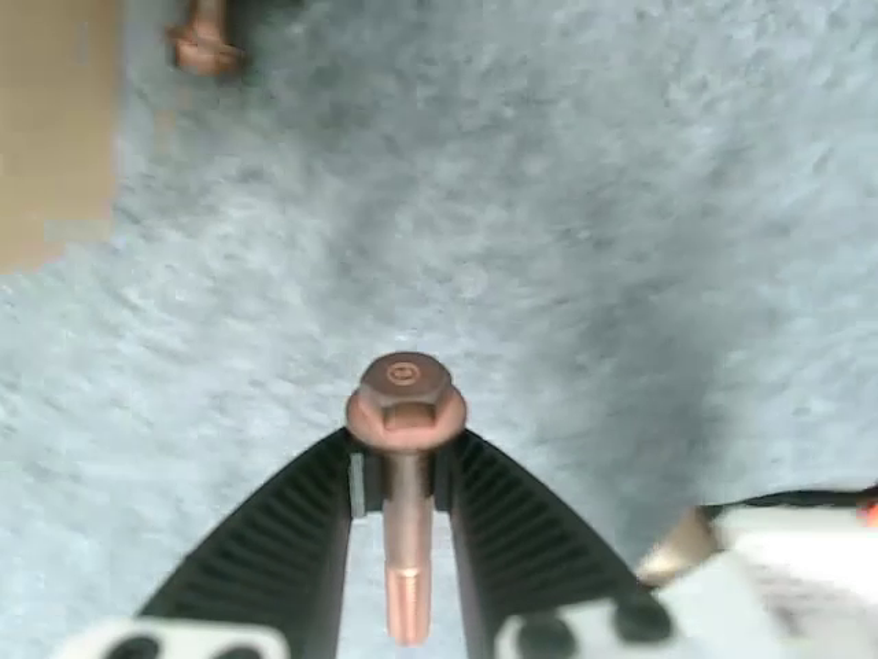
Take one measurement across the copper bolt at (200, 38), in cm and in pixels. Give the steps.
Real size ~ 1.4 cm
Endpoints: (171, 46), (226, 32)
Size in the image = sqrt((226 - 171)**2 + (46 - 32)**2) = 57 px
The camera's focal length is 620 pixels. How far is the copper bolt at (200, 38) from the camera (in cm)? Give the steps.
Distance = focal length * real size / size in the image = 620 * 1.4 / 57 = 15.2 cm
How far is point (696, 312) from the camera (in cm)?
20.0
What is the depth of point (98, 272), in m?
0.191
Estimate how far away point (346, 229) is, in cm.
18.7
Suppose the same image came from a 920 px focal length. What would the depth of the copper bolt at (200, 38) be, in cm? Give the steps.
Distance = focal length * real size / size in the image = 920 * 1.4 / 57 = 22.6 cm
